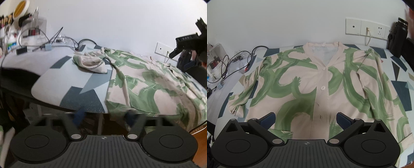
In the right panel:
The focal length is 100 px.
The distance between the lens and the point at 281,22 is 430 millimetres.
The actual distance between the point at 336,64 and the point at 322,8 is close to 310 millimetres.
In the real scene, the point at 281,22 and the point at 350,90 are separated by 482 millimetres, point to point.
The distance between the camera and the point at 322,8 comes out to 349 millimetres.
